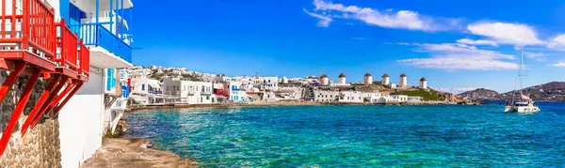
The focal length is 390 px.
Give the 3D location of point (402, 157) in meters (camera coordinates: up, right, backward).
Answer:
(-3.98, 6.51, -20.97)

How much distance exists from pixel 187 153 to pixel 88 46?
457 inches

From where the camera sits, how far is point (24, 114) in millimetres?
6660

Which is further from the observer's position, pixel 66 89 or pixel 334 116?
pixel 334 116

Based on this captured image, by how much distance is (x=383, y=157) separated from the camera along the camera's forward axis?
2089 centimetres

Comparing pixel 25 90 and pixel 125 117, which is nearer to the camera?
pixel 25 90

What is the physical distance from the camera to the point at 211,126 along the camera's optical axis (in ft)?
128

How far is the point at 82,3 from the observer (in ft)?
41.6

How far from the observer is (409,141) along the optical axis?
2855cm

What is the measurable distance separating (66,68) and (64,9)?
5.28m

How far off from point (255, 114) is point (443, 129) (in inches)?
1274

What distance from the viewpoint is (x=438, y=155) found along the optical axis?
2209 centimetres

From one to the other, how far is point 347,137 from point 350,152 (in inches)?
324

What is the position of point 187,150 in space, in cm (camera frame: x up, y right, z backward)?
(-374, -529, -2164)

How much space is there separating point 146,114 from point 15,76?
55.2 meters

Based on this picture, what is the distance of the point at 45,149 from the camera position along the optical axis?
797 cm

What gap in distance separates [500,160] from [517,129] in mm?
24995

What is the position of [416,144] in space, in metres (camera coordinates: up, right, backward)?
(-4.19, 9.32, -26.88)

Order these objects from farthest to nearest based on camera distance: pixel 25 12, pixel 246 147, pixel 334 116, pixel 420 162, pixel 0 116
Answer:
pixel 334 116, pixel 246 147, pixel 420 162, pixel 0 116, pixel 25 12

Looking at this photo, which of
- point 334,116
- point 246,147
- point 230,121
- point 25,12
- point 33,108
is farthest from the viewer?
point 334,116

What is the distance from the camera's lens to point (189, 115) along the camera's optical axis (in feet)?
189

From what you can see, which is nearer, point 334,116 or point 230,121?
point 230,121

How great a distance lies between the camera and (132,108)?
72.6 m
